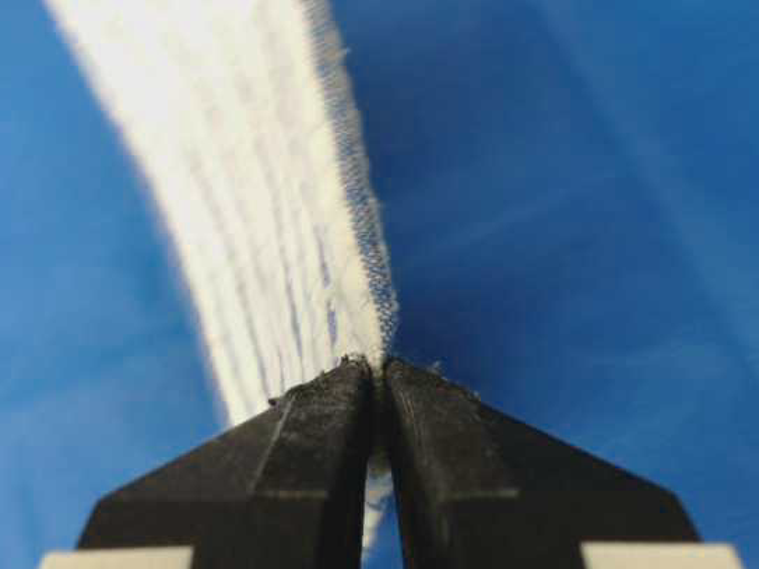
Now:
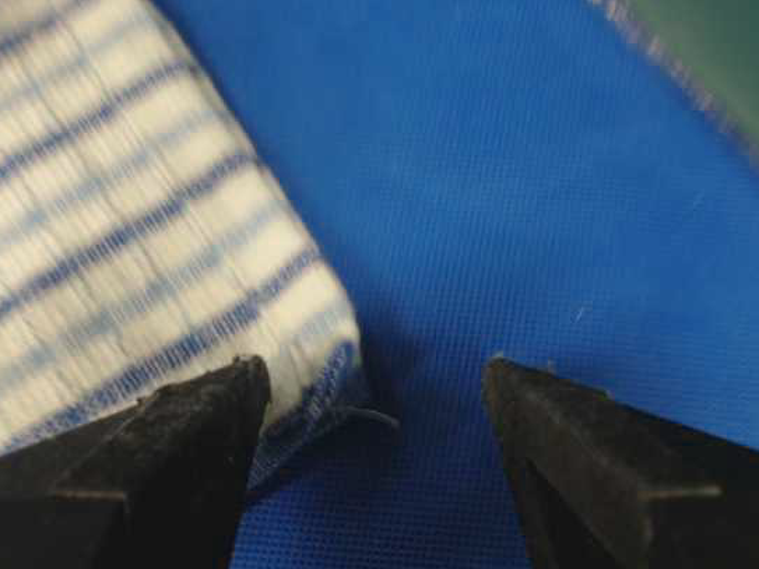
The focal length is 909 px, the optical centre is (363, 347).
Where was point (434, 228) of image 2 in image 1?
out of view
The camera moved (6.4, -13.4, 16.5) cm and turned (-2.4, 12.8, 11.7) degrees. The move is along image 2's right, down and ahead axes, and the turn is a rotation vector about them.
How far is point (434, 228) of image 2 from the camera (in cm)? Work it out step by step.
Same point in image 1: out of view, so can't triangulate
Depth ≈ 19.1 cm
